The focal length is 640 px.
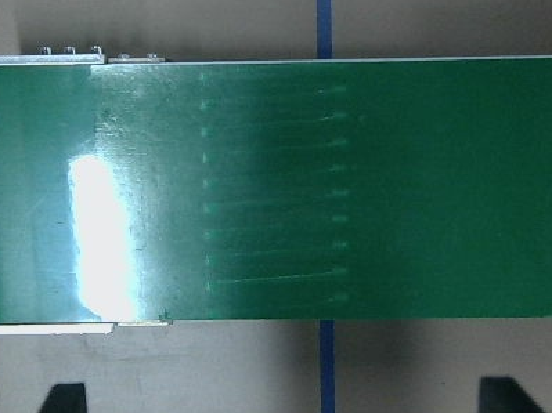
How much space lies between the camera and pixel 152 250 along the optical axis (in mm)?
372

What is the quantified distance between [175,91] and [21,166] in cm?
9.9

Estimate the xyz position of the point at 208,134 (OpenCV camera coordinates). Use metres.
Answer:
(-0.039, -0.041, 0.363)

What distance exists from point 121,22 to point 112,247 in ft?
0.502

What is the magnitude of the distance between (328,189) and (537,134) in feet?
0.404

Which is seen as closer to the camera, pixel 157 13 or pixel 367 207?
pixel 367 207

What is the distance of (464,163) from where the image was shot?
37.4 centimetres

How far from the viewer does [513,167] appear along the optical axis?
377 mm

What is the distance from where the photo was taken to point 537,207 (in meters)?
0.382

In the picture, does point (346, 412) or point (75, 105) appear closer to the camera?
point (75, 105)

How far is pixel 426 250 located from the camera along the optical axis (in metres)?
0.381

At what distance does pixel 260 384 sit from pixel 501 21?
0.298 m

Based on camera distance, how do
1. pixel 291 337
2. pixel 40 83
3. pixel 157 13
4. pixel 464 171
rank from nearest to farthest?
pixel 40 83
pixel 464 171
pixel 157 13
pixel 291 337

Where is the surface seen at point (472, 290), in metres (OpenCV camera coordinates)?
(0.114, 0.049, 0.386)

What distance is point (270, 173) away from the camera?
368 mm

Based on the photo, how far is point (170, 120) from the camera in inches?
14.17

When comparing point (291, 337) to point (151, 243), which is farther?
point (291, 337)

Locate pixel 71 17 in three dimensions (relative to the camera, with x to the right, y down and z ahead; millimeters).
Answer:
(-136, -126, 410)

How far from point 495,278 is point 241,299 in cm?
14.9

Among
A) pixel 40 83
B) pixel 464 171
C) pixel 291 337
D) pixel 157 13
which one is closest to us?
pixel 40 83

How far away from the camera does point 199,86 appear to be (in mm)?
357

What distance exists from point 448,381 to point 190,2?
0.318m

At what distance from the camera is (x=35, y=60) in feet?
1.137
